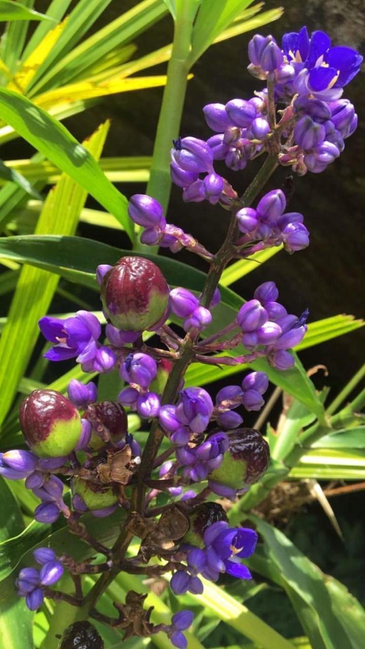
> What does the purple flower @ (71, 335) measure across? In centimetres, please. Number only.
1.5
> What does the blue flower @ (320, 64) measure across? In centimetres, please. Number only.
2.1
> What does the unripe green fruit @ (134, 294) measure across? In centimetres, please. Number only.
1.7
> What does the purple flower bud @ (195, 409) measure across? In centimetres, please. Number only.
0.9
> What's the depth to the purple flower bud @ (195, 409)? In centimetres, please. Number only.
22.7
